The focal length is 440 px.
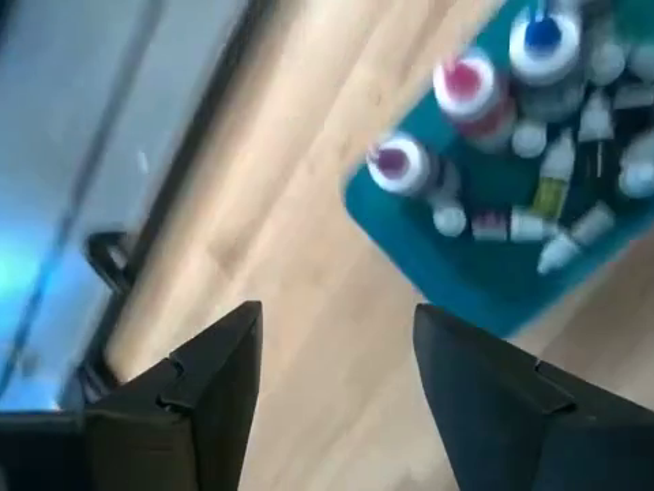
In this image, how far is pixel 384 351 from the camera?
0.32m

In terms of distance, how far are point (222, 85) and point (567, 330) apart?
1.033 ft

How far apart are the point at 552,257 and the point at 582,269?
2.4cm

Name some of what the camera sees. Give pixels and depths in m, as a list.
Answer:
- food coloring bottles (548,94): 0.212 m

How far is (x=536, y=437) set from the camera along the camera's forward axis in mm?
63

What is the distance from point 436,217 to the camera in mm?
255

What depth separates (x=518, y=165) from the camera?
260 millimetres

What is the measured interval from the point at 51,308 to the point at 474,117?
85.61 inches

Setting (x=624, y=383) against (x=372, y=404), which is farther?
(x=372, y=404)

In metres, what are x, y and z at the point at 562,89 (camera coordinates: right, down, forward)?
(0.110, -0.073, 0.211)

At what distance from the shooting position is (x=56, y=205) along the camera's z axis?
1850mm

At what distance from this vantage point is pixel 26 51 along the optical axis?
1893 millimetres

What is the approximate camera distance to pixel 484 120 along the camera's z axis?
20.9 centimetres

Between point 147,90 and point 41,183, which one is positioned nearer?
point 147,90

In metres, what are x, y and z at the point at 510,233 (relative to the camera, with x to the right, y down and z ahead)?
(0.105, -0.007, 0.259)

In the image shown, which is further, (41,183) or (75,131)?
(41,183)

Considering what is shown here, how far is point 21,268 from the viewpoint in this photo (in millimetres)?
1999

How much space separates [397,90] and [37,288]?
2.17 m
